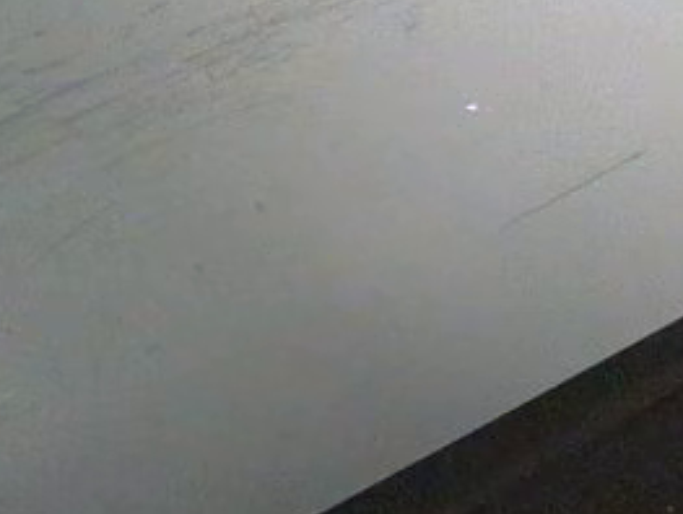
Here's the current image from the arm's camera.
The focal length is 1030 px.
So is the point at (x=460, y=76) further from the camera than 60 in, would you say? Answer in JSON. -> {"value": false}
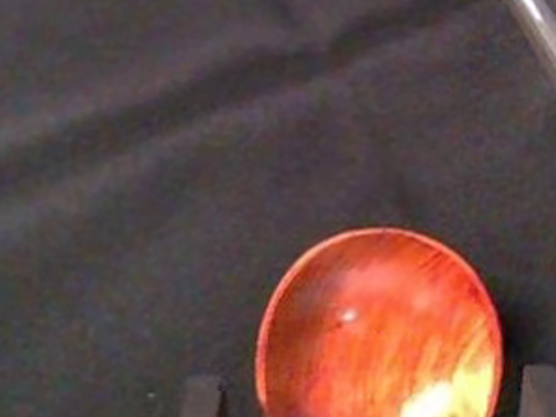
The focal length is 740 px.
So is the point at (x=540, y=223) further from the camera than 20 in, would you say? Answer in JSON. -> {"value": false}
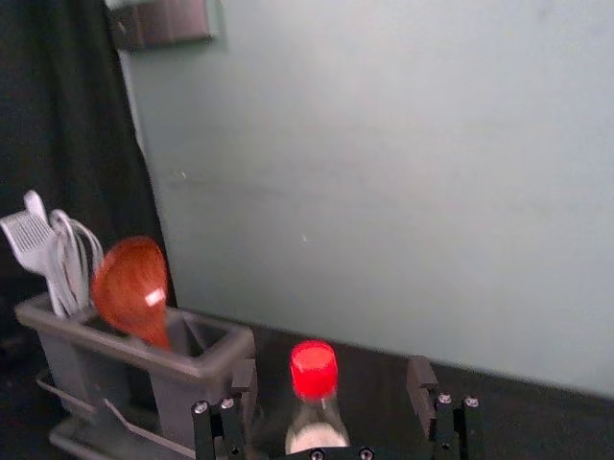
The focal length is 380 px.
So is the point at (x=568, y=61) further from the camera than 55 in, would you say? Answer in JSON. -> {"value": false}
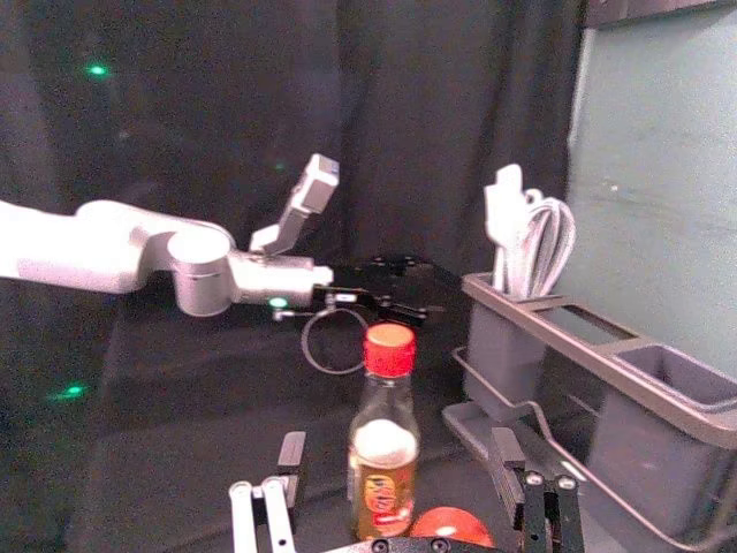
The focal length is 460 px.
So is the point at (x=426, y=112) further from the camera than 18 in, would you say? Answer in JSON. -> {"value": true}
